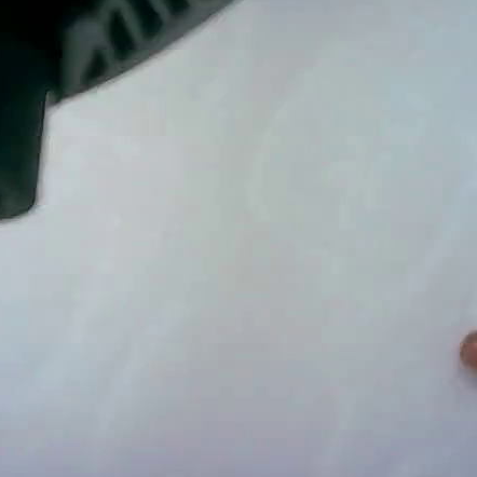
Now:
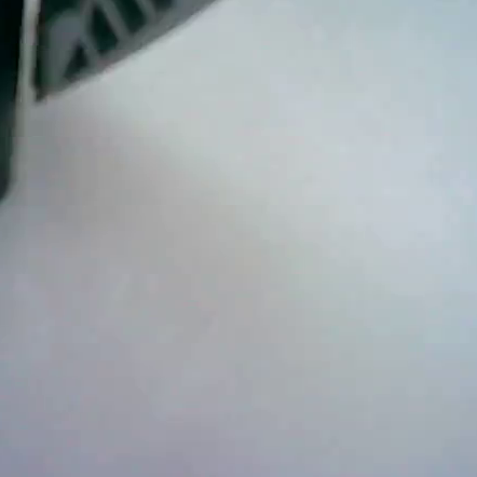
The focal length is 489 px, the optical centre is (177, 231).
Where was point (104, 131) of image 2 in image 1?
[43, 185]
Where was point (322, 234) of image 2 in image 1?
[170, 217]
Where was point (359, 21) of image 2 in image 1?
[154, 108]
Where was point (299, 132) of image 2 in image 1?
[142, 165]
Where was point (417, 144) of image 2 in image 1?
[202, 159]
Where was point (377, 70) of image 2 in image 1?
[170, 128]
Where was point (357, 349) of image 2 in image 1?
[213, 283]
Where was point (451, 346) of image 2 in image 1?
[267, 270]
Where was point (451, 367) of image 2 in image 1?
[272, 284]
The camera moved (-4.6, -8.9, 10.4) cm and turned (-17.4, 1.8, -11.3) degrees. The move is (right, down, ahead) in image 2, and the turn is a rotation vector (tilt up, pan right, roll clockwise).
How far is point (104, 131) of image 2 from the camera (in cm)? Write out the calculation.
In image 1: (43, 185)
Lens distortion: small
With the camera's turn undone = (43, 185) rotated by (17.4, -1.8, 11.3) degrees = (42, -5)
Parallax in y = -5 - 131 = -136 px
Pixels from centre = -5 - 231 = -236 px
Depth = (focal length * move down - pixels from centre * move ahead) / parallax = (489 * (-8.9) - (-236) * 10.4) / (-136) = (-4352.1 - (-2454.4)) / (-136) = -1897.7 / (-136) = 14.0 cm
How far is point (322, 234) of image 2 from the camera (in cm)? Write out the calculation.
In image 1: (170, 217)
Lens distortion: small
With the camera's turn undone = (170, 217) rotated by (17.4, -1.8, 11.3) degrees = (172, 60)
Parallax in y = 60 - 234 = -174 px
Pixels from centre = 60 - 231 = -171 px
Depth = (focal length * move down - pixels from centre * move ahead) / parallax = (489 * (-8.9) - (-171) * 10.4) / (-174) = (-4352.1 - (-1778.4)) / (-174) = -2573.7 / (-174) = 14.8 cm
